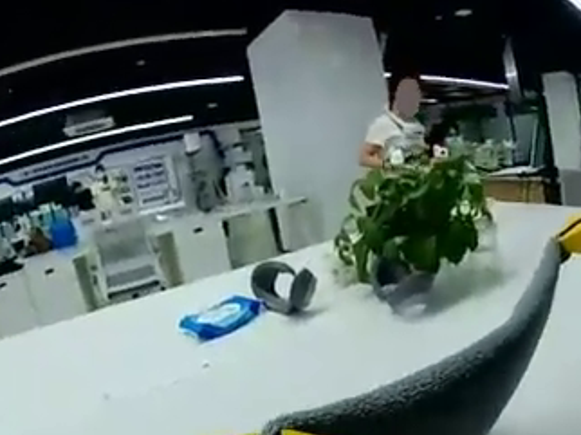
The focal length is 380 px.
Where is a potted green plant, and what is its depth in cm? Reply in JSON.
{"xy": [415, 215], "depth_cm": 78.2}
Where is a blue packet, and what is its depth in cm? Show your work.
Position in the image: (219, 320)
Endpoints: (188, 333), (260, 301)
Span in the image = √((260 - 188)² + (333 - 301)²) = 79 px
Real span ≈ 18.8 cm
Depth = focal length × real span / span in the image = 380 × 18.8 / 79 = 90.4 cm
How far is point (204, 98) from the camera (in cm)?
562.6
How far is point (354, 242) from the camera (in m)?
0.921
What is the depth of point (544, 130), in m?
1.638
